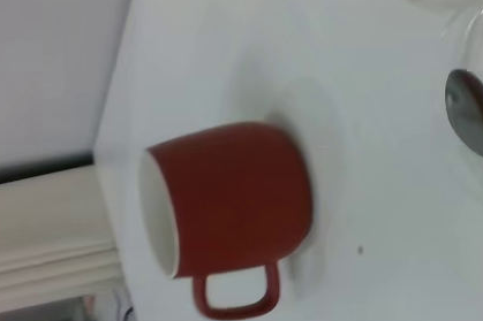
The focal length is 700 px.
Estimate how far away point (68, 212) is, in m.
0.977
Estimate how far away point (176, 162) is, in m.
0.396
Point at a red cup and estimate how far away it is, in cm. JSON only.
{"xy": [226, 193], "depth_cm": 39.7}
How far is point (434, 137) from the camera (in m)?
0.314
